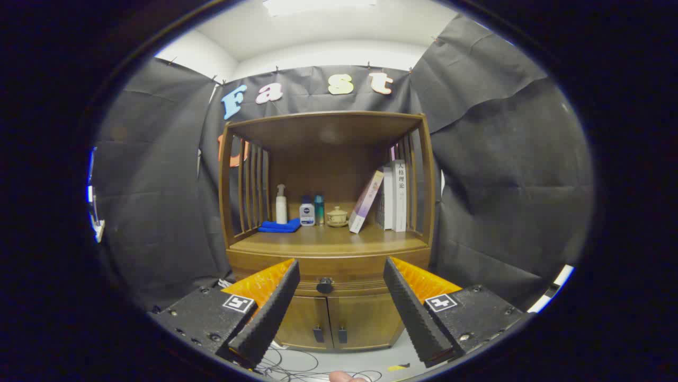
The photo places the folded blue cloth located at <279, 226> at a depth of 561 mm.
Of the dark round knob located at <324, 286> and the brown wooden cabinet located at <328, 250>, the camera is farther from the brown wooden cabinet.
The Euclidean distance from the folded blue cloth located at <279, 226> to the white pump bottle located at <281, 205> measures 126 mm.
The distance of the small lidded pot located at <337, 217> from the dark round knob located at <324, 286> is about 339 mm.
Between the white pump bottle located at <281, 205> and the spot at <358, 226>, the nearer to the camera turns out to be the spot at <358, 226>.
The vector from the brown wooden cabinet located at <328, 250> to the spot at <289, 183> has a length of 418 mm.
By my estimate, the small lidded pot located at <337, 217> is 631 mm from the camera.
